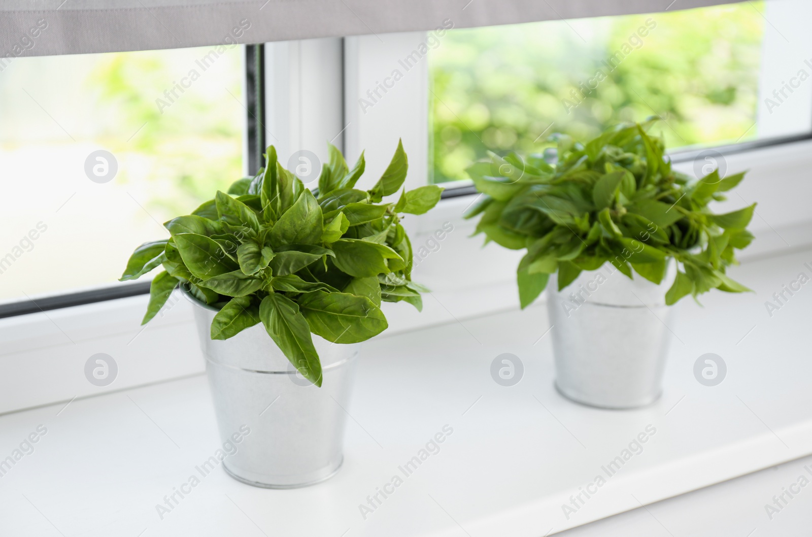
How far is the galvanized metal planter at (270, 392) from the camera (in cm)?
138.5
